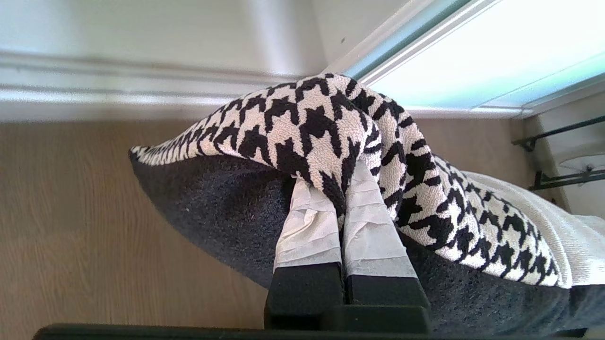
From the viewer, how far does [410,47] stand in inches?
25.78

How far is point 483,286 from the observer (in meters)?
0.161

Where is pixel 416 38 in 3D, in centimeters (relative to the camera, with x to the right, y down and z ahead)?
(24.4, -29.4, 65.8)

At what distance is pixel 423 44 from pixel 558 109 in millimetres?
1399

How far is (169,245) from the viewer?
0.771 metres

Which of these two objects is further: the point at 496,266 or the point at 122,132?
the point at 122,132

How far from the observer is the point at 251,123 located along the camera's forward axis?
0.129 m

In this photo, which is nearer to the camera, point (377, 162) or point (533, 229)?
point (377, 162)

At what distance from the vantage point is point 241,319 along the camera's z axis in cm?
82.9

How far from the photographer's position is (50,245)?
0.646 metres

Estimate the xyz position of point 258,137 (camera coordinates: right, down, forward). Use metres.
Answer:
(-0.018, -0.015, 0.123)

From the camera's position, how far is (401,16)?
2.074ft

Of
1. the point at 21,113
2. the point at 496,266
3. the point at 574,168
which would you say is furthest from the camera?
the point at 574,168

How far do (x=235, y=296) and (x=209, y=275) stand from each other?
96 millimetres

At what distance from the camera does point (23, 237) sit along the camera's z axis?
24.46 inches

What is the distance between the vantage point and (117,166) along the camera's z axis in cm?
71.6

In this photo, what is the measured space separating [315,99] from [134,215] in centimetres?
75.6

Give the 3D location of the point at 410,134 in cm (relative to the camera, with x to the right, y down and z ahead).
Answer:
(4.7, -1.8, 13.5)

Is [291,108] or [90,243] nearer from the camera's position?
[291,108]

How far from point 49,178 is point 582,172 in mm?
2136

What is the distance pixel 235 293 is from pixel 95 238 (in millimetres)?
367

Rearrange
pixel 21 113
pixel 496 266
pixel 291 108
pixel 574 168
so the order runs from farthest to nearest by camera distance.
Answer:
pixel 574 168, pixel 21 113, pixel 496 266, pixel 291 108

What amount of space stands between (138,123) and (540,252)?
2.524ft
